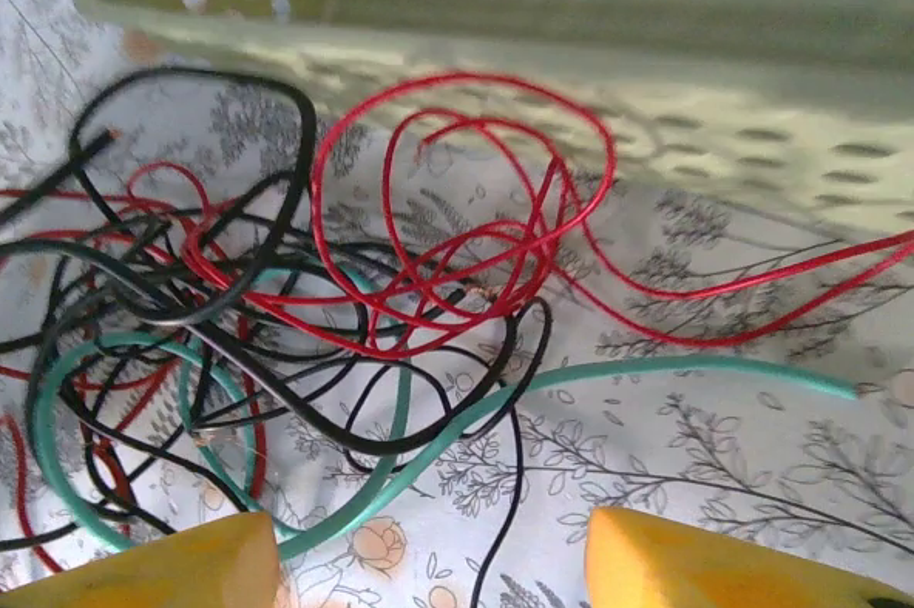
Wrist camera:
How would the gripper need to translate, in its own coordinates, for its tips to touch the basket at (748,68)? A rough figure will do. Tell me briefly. I'd say 2 in to the right, 3 in up and 1 in forward.
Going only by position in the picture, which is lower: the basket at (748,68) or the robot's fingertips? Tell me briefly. In the picture, the robot's fingertips appear lower than the basket at (748,68).
